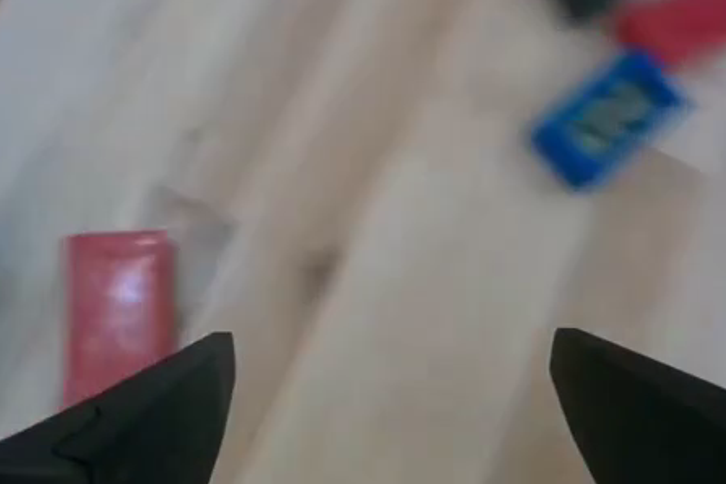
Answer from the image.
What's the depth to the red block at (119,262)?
Around 7.6 in.
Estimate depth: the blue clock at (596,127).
Roughly 9.0 in from the viewpoint.
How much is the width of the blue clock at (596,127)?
1.4 in wide.
